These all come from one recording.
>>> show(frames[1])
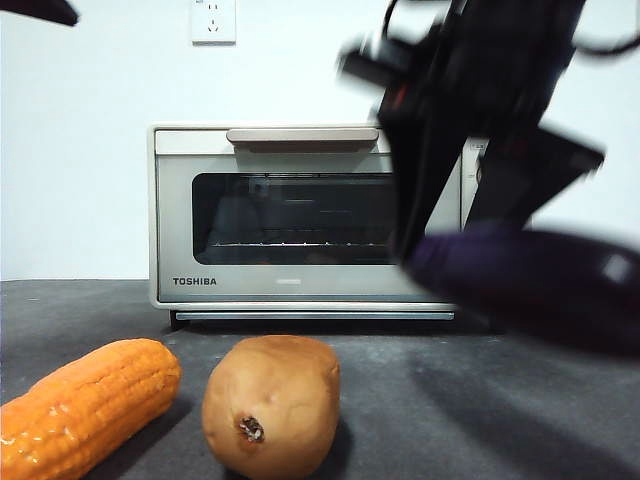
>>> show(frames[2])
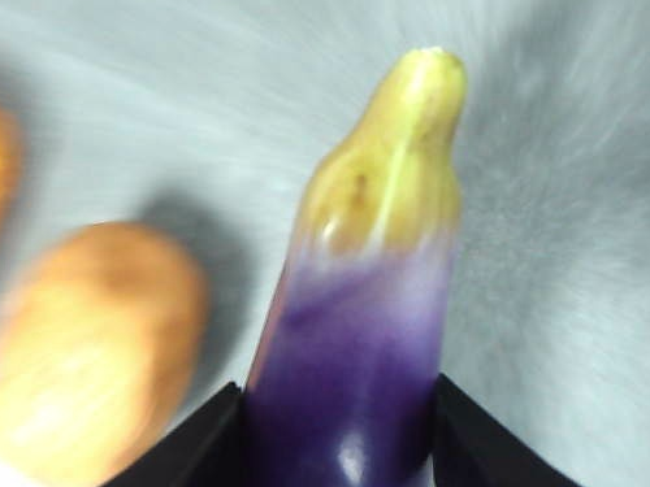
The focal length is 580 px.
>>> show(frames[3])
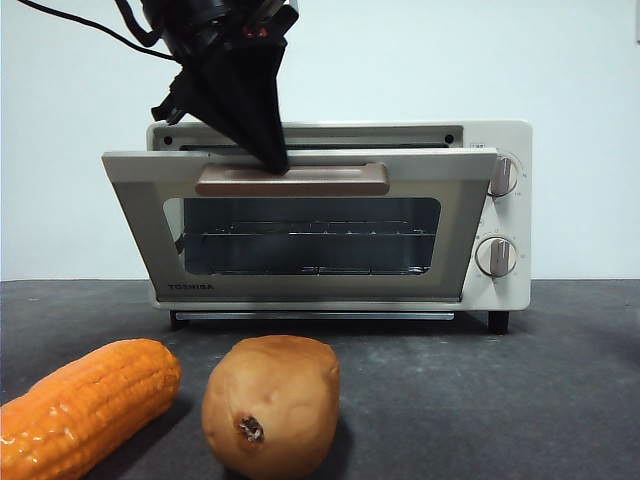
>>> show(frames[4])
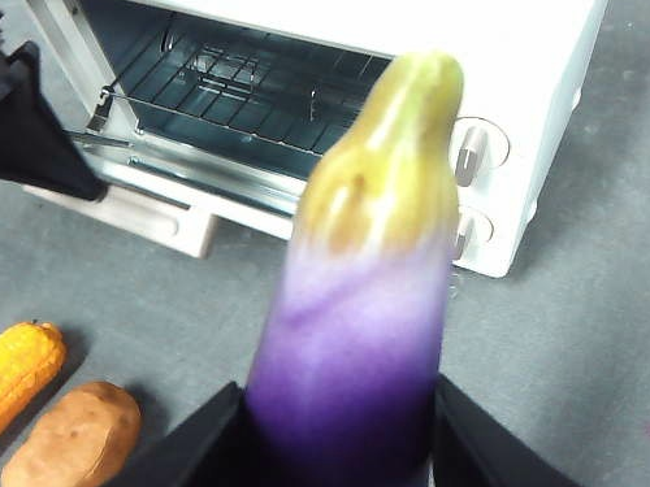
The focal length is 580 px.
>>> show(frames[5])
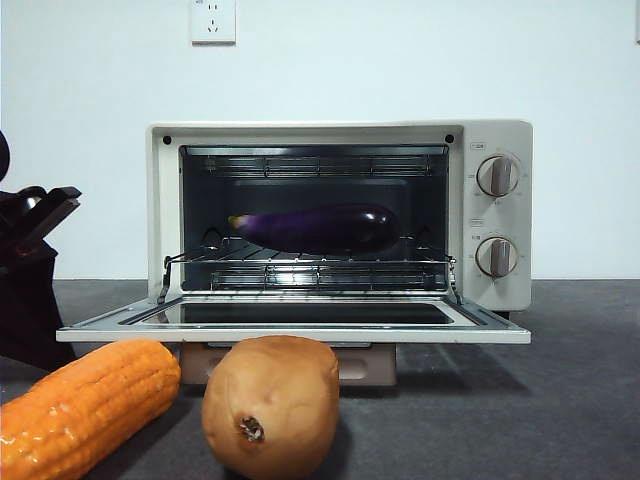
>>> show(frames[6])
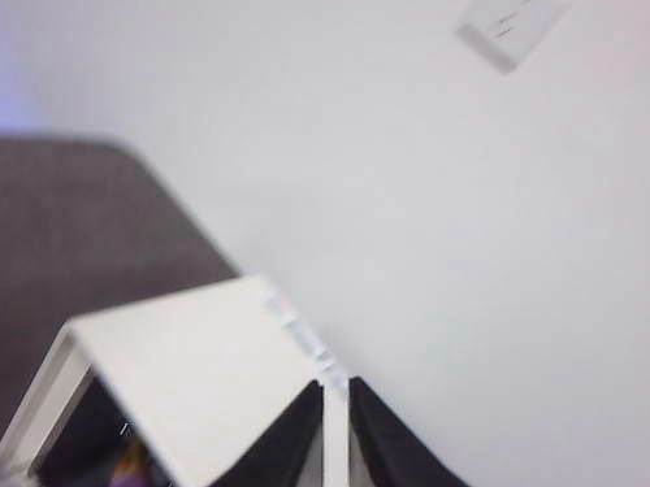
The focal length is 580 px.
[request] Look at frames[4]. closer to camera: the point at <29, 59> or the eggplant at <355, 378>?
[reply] the eggplant at <355, 378>
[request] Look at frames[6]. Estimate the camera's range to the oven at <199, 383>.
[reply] 16.0 in
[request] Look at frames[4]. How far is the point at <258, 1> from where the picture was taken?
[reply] 13.0 in
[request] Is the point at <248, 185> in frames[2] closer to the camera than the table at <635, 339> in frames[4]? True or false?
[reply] true
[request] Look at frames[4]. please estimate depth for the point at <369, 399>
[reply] 3.8 in
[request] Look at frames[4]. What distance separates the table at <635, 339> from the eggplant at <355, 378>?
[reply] 14.8 in
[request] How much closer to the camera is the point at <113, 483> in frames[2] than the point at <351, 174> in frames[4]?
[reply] 0.8 in
